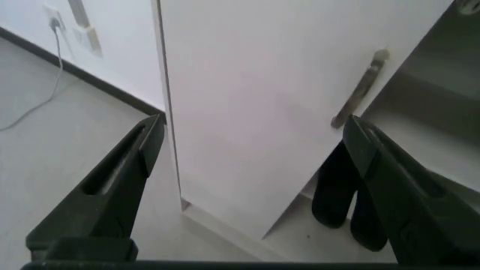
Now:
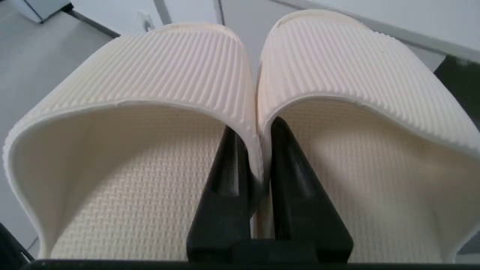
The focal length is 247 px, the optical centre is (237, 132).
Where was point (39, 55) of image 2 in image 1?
out of view
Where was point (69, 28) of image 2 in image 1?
out of view
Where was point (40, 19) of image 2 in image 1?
out of view
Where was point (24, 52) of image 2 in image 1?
out of view
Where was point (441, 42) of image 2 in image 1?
out of view
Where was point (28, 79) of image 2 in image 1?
out of view
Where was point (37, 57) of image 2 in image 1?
out of view
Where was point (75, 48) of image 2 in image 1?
out of view
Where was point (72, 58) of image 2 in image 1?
out of view
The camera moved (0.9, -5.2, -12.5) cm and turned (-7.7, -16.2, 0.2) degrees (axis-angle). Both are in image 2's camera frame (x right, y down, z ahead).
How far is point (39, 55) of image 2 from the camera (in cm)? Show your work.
Match in image 1: out of view, so can't triangulate
Estimated depth ~ 168.1 cm
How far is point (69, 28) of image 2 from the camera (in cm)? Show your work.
Match in image 1: out of view, so can't triangulate
Estimated depth ~ 174.2 cm
